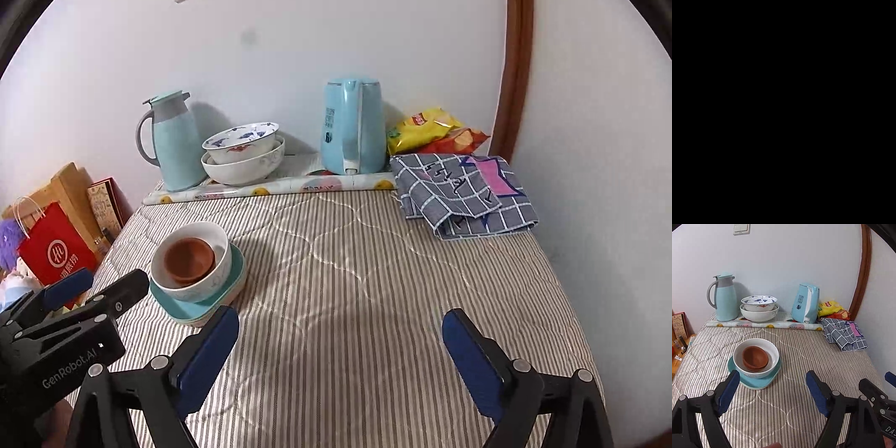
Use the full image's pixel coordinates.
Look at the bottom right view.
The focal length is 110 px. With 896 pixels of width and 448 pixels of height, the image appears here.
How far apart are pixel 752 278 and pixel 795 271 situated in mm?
245

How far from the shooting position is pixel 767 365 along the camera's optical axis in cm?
27.6

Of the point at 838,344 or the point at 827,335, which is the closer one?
the point at 838,344

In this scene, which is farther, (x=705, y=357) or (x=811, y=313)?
(x=811, y=313)

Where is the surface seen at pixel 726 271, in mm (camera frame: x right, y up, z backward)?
(-310, 371, -451)

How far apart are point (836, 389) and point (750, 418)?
10.87 inches

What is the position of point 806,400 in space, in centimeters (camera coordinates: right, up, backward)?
(6.7, -17.7, -25.1)

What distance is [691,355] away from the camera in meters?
0.29

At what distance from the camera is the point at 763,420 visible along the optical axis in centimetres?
19.2

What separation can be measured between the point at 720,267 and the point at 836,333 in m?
0.69

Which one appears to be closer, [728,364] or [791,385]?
[728,364]

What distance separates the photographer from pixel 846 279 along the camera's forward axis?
567 mm

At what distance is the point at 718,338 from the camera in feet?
1.28

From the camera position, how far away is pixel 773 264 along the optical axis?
0.48 meters

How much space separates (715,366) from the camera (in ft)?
0.94

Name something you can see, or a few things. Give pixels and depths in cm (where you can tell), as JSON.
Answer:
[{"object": "brown bowl", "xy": [755, 356], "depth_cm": 28.4}, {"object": "teal thermos jug", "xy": [724, 296], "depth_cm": 41.8}, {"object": "white bowl", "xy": [772, 354], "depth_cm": 29.4}, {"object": "folded checked cloth", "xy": [843, 334]}, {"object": "teal kettle", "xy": [806, 304], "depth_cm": 49.0}]

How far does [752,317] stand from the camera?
1.468ft

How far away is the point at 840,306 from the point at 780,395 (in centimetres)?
58.0
